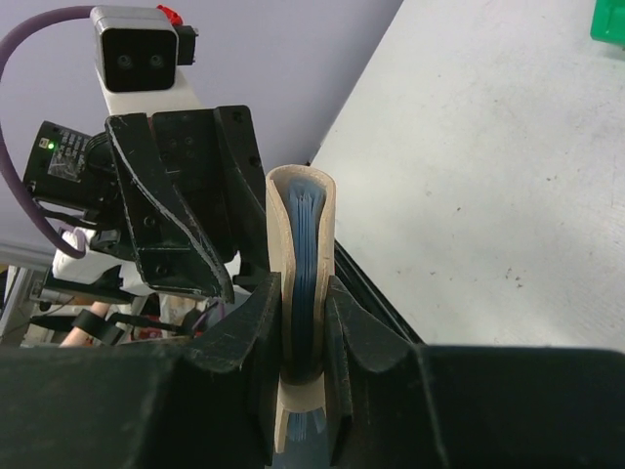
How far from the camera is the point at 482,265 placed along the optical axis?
1.326 feet

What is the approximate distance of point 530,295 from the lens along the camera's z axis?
1.174 ft

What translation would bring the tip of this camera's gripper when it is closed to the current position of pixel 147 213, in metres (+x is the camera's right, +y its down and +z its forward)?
(-0.089, -0.030, 0.067)

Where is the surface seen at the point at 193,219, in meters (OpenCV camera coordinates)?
(-0.059, -0.007, 0.195)

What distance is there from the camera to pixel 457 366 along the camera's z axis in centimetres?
3.3

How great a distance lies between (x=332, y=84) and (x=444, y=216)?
40.1cm

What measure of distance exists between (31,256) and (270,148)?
46.2cm

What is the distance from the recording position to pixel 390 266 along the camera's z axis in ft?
1.667

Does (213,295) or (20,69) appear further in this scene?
(20,69)

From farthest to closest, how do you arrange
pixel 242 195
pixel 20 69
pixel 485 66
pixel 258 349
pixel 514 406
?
pixel 20 69, pixel 485 66, pixel 242 195, pixel 258 349, pixel 514 406

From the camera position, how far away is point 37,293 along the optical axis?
85.4 centimetres

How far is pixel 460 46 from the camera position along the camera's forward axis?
51.4cm

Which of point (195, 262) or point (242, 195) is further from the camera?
point (242, 195)

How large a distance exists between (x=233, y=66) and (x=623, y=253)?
0.600 meters

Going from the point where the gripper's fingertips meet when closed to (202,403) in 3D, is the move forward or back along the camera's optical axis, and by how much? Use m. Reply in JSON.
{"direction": "back", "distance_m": 0.109}

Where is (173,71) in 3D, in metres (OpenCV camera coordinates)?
(-0.085, -0.100, 0.238)

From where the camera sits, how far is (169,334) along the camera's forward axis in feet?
2.976

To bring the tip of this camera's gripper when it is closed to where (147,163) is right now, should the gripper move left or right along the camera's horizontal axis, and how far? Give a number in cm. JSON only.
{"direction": "left", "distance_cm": 8.4}

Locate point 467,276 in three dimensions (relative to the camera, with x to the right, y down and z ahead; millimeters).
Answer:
(170, 46, 415)

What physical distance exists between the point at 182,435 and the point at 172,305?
0.967 m

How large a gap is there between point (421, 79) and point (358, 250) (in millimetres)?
265

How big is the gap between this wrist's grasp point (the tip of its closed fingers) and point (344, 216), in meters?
0.469

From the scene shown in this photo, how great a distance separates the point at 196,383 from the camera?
0.038m

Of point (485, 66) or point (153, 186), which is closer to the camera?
point (153, 186)

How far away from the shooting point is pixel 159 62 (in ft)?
0.750

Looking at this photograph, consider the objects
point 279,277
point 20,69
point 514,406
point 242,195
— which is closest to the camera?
point 514,406

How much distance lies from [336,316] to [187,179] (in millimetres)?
167
